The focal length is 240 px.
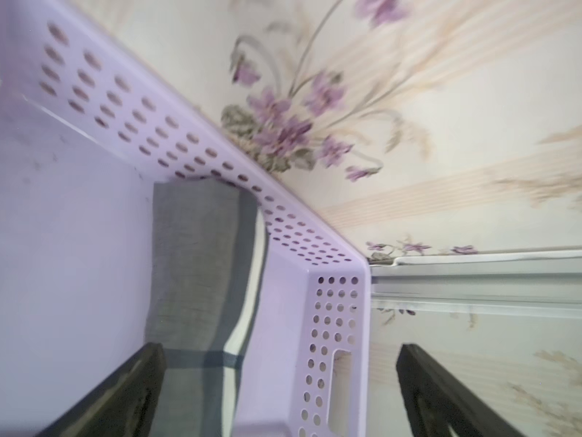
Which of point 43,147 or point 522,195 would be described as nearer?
point 43,147

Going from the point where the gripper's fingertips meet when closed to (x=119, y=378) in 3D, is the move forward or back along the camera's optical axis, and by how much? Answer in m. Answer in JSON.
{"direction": "back", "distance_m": 0.021}

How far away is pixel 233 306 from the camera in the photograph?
6.03 inches

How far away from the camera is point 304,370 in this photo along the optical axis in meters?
0.284

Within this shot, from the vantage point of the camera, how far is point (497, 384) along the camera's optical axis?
0.770ft

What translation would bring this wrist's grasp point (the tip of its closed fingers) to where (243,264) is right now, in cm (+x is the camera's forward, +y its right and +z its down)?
(7.2, -2.6, -2.1)

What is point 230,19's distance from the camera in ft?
0.376

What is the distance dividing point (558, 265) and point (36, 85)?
0.404 metres

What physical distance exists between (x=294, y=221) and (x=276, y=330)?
0.406ft

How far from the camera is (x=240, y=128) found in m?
0.164

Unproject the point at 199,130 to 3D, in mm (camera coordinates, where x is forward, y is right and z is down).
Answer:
(156, -60, -54)

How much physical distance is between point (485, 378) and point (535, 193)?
16.5 cm

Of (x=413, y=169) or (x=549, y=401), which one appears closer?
(x=413, y=169)

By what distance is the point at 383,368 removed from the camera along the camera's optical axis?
0.286 m

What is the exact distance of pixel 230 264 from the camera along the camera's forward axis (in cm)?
16.2

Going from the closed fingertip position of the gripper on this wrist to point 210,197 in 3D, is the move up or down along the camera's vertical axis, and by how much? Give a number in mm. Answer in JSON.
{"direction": "up", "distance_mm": 65}

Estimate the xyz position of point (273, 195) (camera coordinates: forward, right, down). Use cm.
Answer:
(20.8, -1.6, -1.9)

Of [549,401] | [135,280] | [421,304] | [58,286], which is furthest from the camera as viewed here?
[421,304]

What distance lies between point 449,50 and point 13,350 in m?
0.268

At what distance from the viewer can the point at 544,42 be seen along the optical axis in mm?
112

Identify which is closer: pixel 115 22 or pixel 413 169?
pixel 115 22

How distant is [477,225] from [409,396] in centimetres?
18.0

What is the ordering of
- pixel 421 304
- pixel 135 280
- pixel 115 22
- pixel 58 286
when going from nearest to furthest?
pixel 115 22
pixel 58 286
pixel 135 280
pixel 421 304

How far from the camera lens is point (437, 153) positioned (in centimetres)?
16.9

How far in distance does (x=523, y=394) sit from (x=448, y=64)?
26.0cm

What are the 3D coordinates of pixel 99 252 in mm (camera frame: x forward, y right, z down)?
(161, -134, 22)

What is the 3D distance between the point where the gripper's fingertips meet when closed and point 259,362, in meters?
0.185
